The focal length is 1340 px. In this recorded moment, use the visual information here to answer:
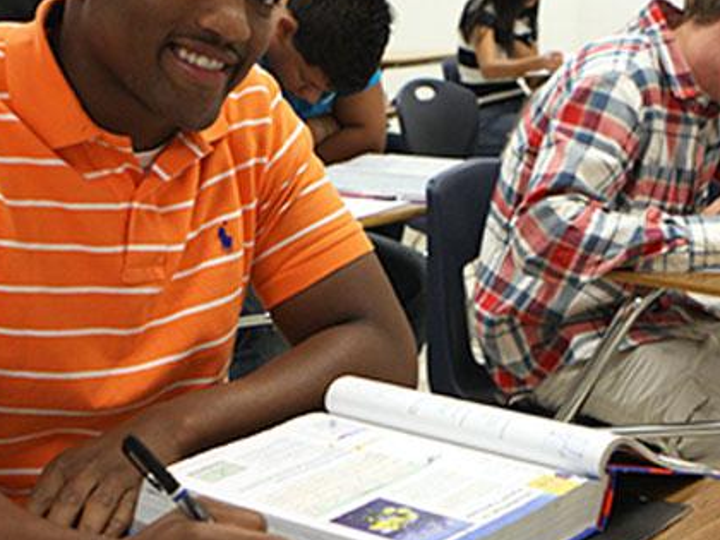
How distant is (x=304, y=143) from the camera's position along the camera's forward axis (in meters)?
1.49

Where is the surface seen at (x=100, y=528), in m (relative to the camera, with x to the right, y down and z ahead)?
(-0.20, 0.20, 1.03)

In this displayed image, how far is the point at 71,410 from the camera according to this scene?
1259 millimetres

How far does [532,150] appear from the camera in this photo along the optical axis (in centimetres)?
227

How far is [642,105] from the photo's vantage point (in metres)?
2.23

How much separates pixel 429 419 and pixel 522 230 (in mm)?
1093

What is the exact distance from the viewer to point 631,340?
227cm

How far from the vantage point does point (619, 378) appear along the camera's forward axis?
223 centimetres

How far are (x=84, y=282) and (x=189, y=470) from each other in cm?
24

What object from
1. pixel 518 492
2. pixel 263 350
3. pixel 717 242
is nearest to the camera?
pixel 518 492

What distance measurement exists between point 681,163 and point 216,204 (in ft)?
3.91

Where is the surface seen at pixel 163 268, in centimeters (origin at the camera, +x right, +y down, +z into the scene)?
(-19, 0, 128)

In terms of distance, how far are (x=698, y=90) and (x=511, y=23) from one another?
3.65 metres

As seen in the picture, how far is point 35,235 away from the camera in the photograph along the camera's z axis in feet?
4.00

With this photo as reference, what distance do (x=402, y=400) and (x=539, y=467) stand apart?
16cm

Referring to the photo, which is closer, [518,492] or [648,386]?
[518,492]

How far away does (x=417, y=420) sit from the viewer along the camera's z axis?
1152mm

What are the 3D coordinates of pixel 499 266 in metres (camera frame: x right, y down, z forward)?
(0.24, -0.01, 2.28)

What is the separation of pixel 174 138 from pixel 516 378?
3.73 ft

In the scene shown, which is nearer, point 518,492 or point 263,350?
point 518,492

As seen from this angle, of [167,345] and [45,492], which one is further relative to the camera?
[167,345]

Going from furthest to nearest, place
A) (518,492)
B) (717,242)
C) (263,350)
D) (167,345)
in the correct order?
1. (263,350)
2. (717,242)
3. (167,345)
4. (518,492)

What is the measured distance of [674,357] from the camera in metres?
2.22
